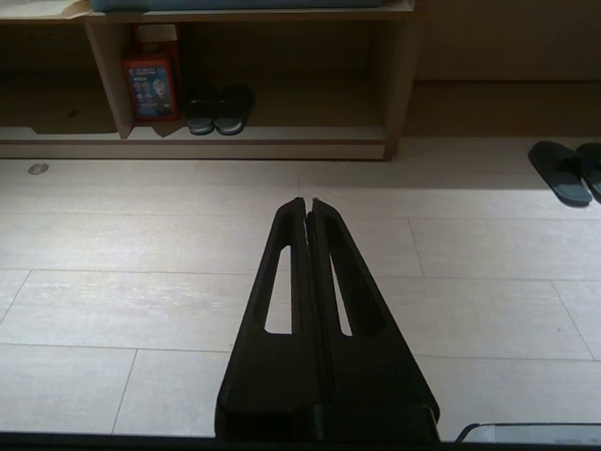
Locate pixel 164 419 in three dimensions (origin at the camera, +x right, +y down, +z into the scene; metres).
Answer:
(-0.244, 0.350, 0.710)

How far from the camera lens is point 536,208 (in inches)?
44.65

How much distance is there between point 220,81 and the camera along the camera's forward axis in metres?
1.468

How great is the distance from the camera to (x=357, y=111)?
4.369 ft

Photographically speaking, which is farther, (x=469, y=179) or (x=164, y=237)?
(x=469, y=179)

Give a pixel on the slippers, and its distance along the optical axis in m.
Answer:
(580, 172), 1.219 m

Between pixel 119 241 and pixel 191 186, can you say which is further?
pixel 191 186

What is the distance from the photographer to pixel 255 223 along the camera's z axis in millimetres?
1071

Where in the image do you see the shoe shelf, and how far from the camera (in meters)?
[245, 134], 1.233 meters

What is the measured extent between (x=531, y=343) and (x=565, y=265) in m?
0.259

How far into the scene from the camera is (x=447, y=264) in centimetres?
99.0

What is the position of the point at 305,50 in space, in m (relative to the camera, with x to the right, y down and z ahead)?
(0.014, -0.647, 1.517)

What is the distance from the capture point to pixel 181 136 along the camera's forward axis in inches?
47.97

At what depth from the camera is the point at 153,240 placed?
3.334 ft

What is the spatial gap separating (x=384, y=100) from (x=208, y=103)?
0.547m

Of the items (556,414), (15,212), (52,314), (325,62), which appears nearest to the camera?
(556,414)

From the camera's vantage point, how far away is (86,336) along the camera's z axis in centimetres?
81.4

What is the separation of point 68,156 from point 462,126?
1.297 metres

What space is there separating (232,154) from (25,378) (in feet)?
2.585
